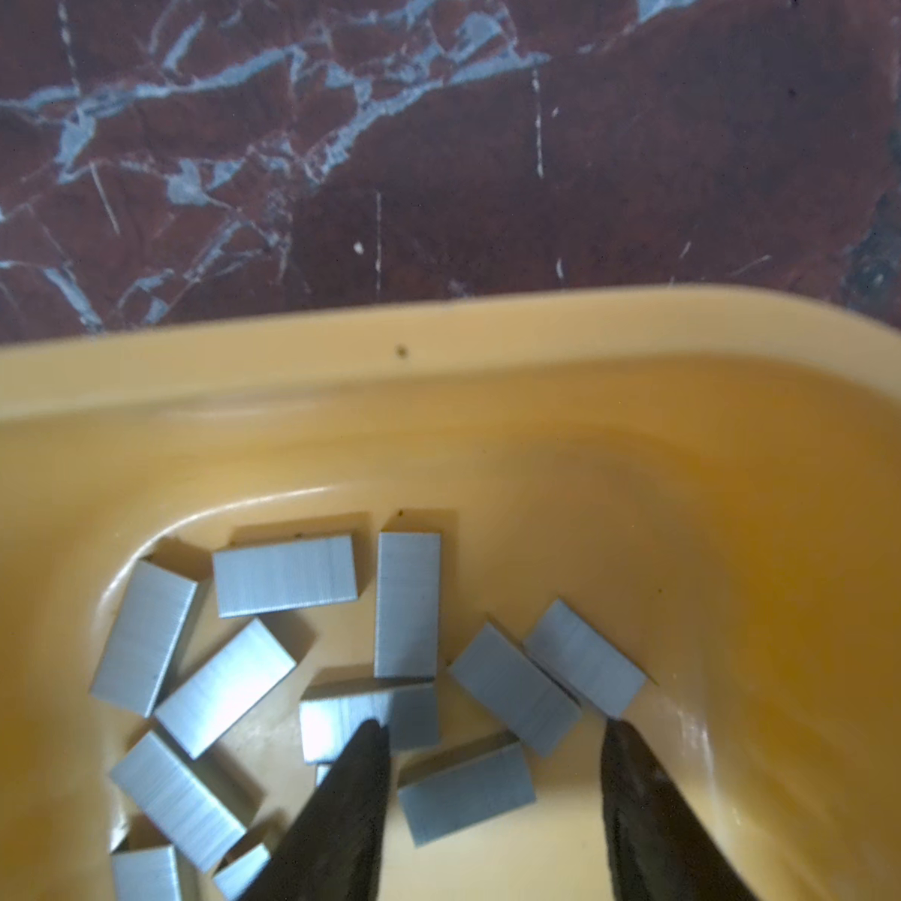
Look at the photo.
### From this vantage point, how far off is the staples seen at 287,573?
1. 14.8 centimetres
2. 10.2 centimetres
2

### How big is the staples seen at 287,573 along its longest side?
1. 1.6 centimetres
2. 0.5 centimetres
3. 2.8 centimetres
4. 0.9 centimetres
3

